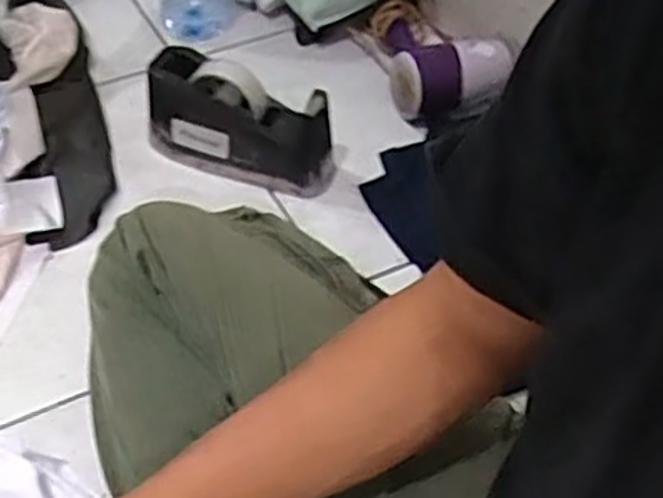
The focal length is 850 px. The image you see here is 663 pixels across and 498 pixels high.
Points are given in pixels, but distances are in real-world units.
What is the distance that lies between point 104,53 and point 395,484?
0.661 metres

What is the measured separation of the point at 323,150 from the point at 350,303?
0.270m

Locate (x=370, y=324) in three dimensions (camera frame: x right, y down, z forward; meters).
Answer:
(0.022, 0.044, 0.500)

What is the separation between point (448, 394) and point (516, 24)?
572 millimetres

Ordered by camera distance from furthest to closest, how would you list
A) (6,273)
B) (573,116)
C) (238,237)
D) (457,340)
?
(6,273), (238,237), (457,340), (573,116)

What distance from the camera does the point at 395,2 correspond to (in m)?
1.015

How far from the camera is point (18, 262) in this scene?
0.778 m

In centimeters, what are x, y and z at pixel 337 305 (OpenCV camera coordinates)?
(0.3, 4.0, 61.6)

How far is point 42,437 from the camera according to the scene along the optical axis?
0.673 meters

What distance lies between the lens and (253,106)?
0.859 meters

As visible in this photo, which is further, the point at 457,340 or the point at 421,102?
the point at 421,102

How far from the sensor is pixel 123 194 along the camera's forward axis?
85.2cm

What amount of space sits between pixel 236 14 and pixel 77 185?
0.343m

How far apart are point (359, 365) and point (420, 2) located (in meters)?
0.682

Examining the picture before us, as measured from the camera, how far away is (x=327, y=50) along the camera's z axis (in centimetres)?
104.8

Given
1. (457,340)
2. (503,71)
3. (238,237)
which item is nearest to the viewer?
(457,340)

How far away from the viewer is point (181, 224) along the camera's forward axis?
65.8 cm

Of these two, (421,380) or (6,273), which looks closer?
(421,380)

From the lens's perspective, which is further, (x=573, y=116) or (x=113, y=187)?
(x=113, y=187)

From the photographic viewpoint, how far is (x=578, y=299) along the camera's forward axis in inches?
13.02

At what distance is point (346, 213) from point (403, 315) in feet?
1.255

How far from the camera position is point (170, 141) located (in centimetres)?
88.2

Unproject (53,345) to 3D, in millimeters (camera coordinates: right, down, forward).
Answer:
(-249, 87, 741)
